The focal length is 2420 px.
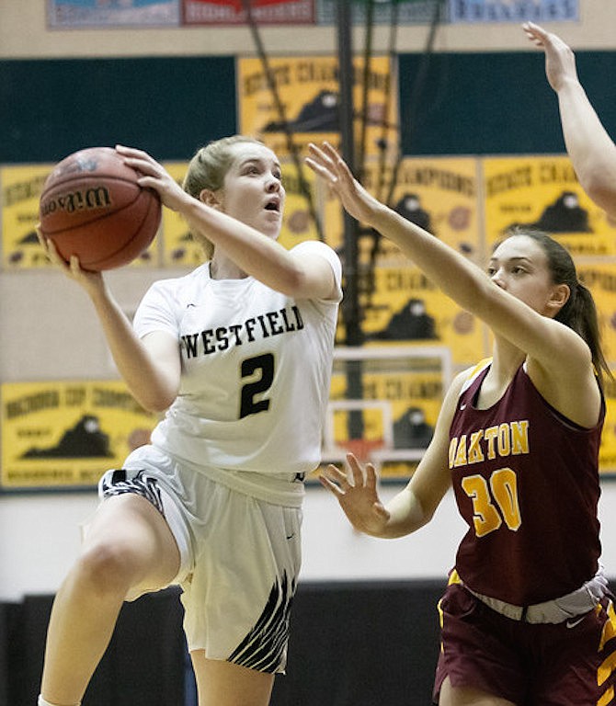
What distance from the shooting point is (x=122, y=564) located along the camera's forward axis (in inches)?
227

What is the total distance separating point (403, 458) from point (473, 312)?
7.41 m

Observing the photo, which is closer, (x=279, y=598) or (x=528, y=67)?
(x=279, y=598)

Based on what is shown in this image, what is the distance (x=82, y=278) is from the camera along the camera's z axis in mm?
6168

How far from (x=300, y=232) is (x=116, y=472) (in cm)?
720

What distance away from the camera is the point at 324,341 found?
22.8 feet

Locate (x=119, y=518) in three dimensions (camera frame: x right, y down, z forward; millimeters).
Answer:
(-469, 411, 6027)

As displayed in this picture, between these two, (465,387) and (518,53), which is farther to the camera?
(518,53)

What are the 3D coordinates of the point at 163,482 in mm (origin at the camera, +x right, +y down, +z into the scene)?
(-395, 353, 6602)

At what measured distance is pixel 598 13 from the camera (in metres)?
13.7

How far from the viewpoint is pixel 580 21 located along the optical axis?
13742 mm

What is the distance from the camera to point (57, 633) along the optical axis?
19.4 ft

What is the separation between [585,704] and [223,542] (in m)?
1.16

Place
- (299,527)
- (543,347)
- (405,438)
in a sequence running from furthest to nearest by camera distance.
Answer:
(405,438)
(299,527)
(543,347)

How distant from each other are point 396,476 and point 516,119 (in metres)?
2.19

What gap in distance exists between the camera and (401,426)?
43.6 feet

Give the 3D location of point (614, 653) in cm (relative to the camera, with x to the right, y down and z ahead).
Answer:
(80, 78, 632)

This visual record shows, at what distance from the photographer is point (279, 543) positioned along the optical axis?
6738mm

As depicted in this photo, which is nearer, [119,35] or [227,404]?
[227,404]

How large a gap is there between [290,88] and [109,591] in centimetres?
821

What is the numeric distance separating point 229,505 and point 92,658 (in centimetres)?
82

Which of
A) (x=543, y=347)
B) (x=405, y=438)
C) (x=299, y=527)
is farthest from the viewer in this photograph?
(x=405, y=438)

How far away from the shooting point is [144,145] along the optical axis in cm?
1367
